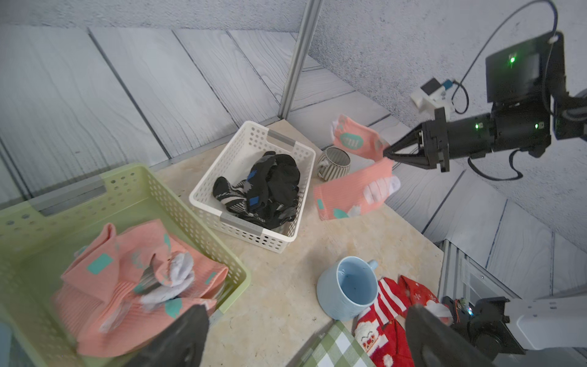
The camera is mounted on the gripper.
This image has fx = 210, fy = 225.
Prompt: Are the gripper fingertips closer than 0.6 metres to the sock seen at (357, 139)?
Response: yes

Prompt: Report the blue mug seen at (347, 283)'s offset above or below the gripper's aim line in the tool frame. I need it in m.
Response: down: 0.273 metres

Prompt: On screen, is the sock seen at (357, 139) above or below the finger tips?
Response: above

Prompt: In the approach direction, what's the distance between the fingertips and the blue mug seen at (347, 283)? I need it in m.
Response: around 0.253 metres

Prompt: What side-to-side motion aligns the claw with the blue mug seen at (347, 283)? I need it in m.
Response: right: 0.101 metres

